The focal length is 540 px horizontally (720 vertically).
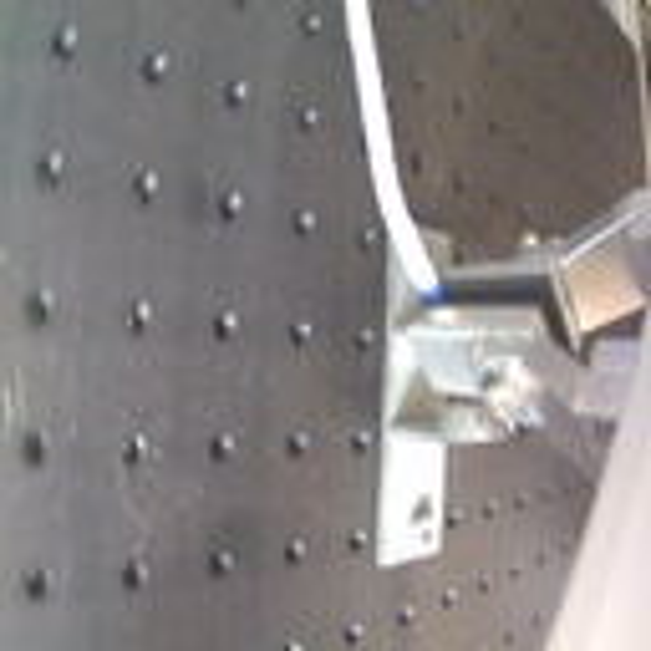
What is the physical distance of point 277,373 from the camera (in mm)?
153

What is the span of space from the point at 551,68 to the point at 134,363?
23.8 cm

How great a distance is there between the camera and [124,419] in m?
0.126

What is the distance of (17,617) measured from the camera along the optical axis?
10.8 centimetres

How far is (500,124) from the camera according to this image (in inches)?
8.82

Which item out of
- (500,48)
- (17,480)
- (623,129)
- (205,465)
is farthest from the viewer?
(623,129)

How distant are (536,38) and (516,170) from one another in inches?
2.54

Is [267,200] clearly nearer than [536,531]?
Yes

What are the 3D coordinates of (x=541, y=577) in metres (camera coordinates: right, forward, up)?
(0.109, 0.245, -0.092)

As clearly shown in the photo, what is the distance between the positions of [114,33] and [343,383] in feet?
0.333

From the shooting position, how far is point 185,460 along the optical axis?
0.446 feet

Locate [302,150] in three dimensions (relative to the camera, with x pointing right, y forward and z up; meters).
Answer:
(-0.006, 0.159, 0.041)

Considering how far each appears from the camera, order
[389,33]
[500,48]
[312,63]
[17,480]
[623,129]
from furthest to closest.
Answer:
[623,129]
[500,48]
[389,33]
[312,63]
[17,480]

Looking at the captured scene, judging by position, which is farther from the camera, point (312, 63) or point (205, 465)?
point (312, 63)

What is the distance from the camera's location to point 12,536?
10.9 centimetres

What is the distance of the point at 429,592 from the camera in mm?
193

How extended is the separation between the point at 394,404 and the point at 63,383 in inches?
4.12

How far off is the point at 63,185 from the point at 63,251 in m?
0.012

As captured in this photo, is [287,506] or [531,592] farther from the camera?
[531,592]

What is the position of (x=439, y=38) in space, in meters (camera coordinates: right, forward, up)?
(0.047, 0.200, 0.087)

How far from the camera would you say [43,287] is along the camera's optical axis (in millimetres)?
114

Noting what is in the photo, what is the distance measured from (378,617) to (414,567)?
0.066ft

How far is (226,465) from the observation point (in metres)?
0.143
